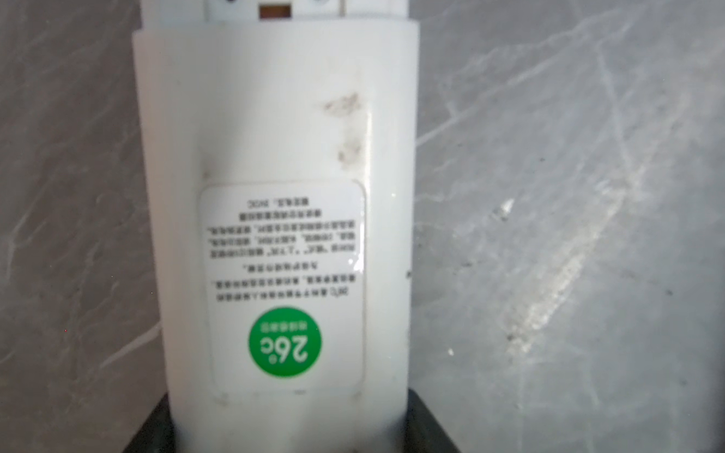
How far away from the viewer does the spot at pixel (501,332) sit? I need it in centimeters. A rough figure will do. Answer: ~10 cm.
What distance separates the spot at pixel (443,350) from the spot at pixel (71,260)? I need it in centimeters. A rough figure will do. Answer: ~11 cm.
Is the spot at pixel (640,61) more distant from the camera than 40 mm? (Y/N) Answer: Y.
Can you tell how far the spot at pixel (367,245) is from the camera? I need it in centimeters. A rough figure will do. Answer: ~7 cm.
